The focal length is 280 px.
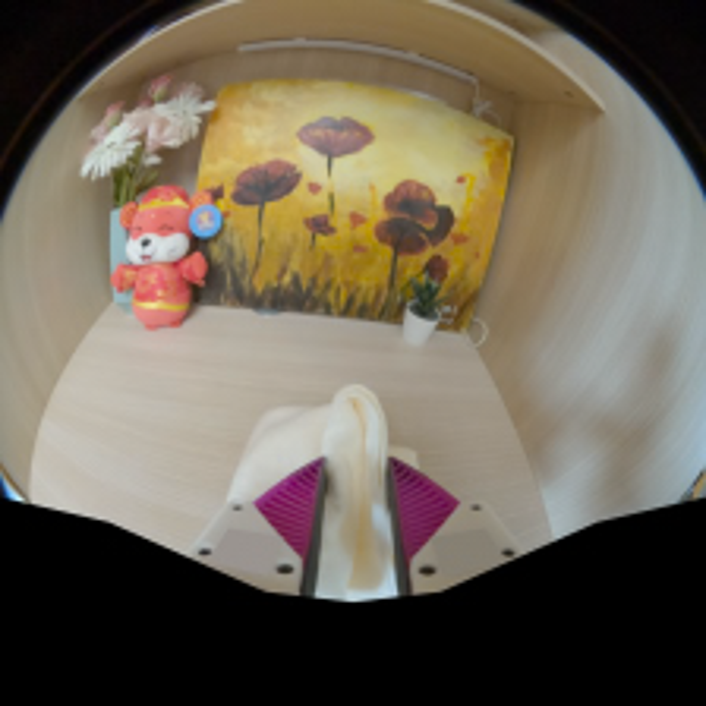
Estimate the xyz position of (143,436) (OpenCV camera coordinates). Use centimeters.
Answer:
(-24.1, 9.7, 23.4)

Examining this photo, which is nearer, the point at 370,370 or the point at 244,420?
the point at 244,420

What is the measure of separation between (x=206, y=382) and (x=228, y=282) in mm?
178

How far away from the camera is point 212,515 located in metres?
0.200

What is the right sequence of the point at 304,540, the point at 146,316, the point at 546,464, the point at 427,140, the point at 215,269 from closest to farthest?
the point at 304,540 → the point at 546,464 → the point at 427,140 → the point at 146,316 → the point at 215,269

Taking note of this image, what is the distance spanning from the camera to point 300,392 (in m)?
0.335

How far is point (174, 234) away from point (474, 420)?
0.491m

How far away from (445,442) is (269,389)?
22.8cm

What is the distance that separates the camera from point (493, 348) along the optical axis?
1.390ft

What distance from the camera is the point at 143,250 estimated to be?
0.275 metres

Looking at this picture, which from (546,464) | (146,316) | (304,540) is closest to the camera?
(304,540)

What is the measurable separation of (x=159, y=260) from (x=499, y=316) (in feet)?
1.748

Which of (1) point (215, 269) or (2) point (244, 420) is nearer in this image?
(2) point (244, 420)

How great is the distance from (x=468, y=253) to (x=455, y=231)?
0.148 feet

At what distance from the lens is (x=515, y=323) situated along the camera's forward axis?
0.369 m

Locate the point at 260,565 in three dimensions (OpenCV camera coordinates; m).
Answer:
(-0.028, 0.065, 0.060)

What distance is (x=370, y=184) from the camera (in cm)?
34.6

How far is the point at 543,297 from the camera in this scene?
0.307m

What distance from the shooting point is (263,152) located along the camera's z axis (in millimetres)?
304

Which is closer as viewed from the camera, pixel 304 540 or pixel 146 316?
pixel 304 540

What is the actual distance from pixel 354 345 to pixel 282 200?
0.245 meters

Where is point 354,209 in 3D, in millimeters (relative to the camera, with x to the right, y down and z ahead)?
(1, -208, 366)

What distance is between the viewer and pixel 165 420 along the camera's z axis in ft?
0.850
